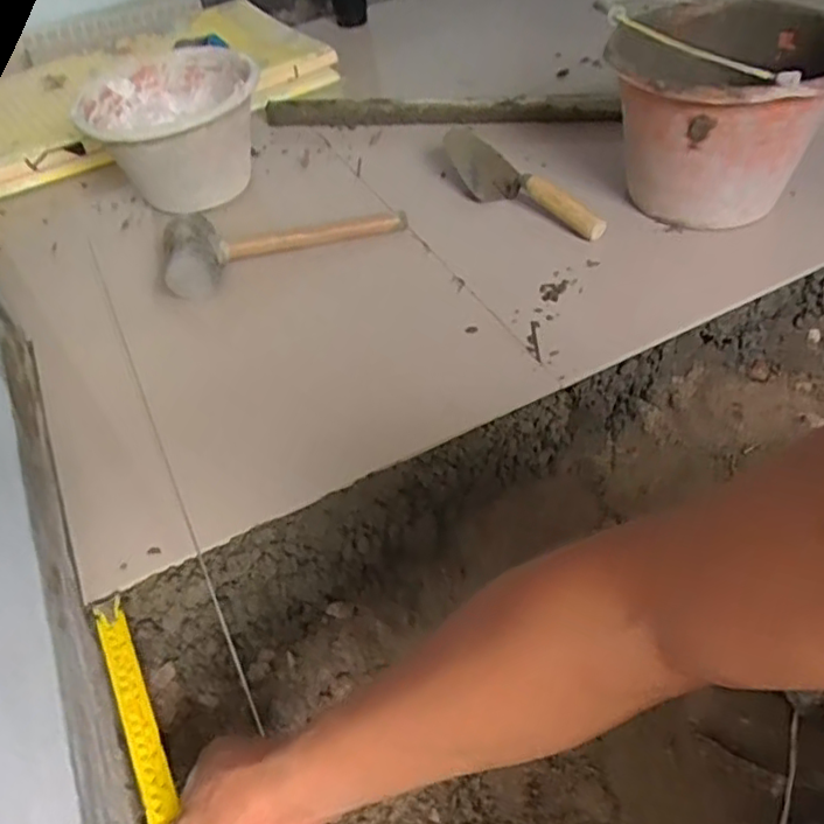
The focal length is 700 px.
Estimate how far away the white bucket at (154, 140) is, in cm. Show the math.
Endpoints: (72, 120), (251, 120)
True size ≈ 24.8 cm
Apparent size = 251 - 72 = 179 px
Distance from the camera = focal length · true size / apparent size = 700 · 24.8 / 179 = 97.0 cm
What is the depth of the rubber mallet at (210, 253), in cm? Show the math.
Endpoints: (163, 232), (405, 229)
True size ≈ 30.1 cm
Apparent size = √((405 - 163)² + (232 - 229)²) = 242 px
Distance from the camera = focal length · true size / apparent size = 700 · 30.1 / 242 = 87.1 cm
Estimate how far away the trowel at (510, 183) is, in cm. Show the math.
Endpoints: (443, 139), (596, 240)
True size ≈ 24.1 cm
Apparent size = √((596 - 443)² + (240 - 139)²) = 183 px
Distance from the camera = focal length · true size / apparent size = 700 · 24.1 / 183 = 92.2 cm
